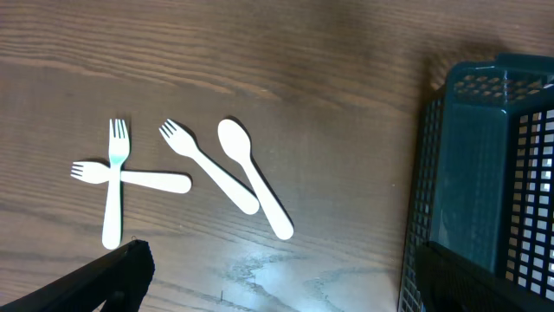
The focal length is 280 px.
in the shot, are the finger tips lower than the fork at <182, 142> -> Yes.
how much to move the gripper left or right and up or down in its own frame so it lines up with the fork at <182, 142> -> Left: 120mm, down: 66mm.
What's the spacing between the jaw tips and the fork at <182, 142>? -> roughly 284mm
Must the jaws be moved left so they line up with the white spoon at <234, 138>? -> yes
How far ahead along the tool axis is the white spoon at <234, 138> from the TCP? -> About 249mm.
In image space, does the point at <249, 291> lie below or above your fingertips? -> Below.
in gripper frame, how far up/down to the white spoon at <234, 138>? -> Down: 59mm.
